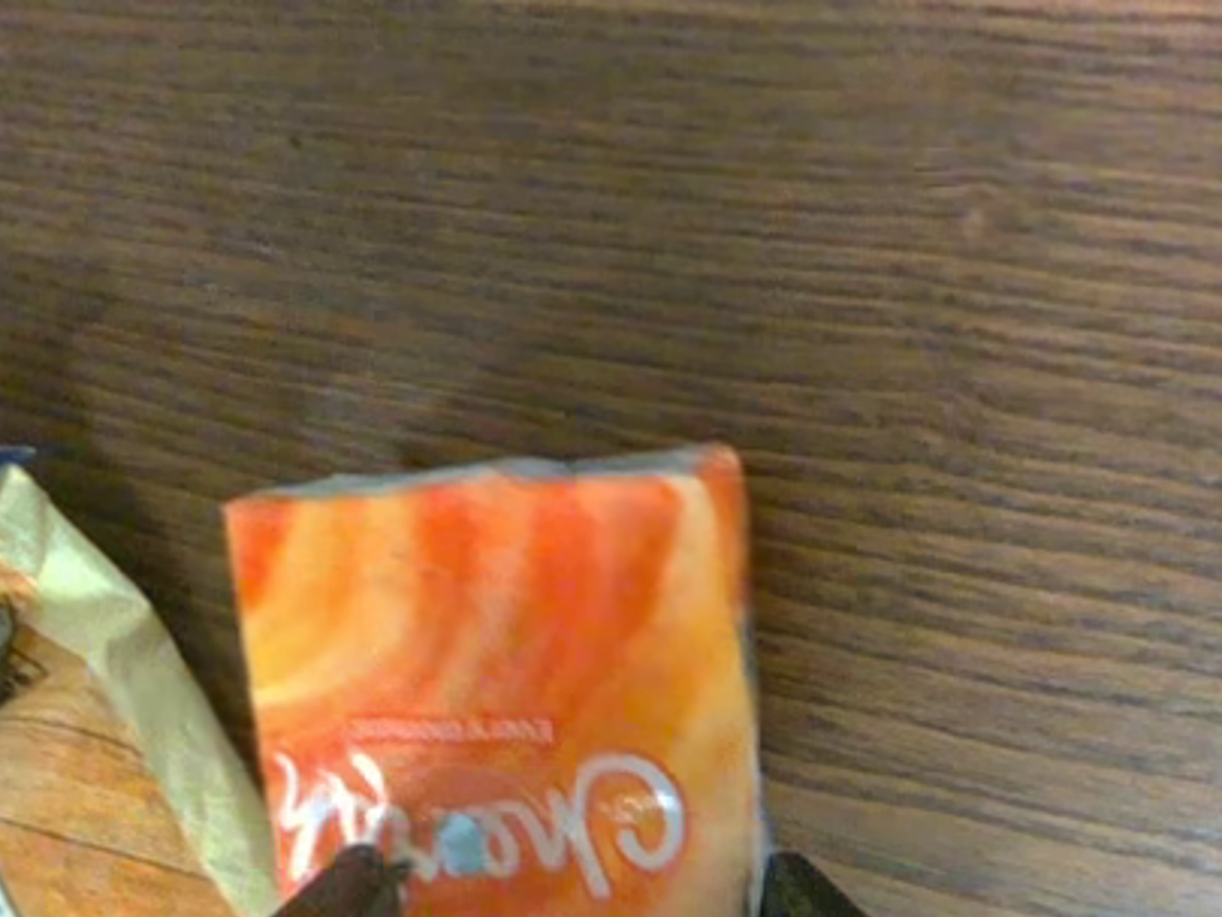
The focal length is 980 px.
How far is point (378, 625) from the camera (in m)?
0.10
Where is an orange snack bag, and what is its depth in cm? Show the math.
Location: (493, 607)
Edges: (269, 798), (756, 762)
Apparent size = √((756 − 269)² + (798 − 762)²) = 488 px
True size ≈ 4.8 cm
Depth = focal length × true size / apparent size = 980 × 4.8 / 488 = 9.6 cm
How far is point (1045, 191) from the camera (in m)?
0.10
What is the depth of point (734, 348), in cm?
11.3
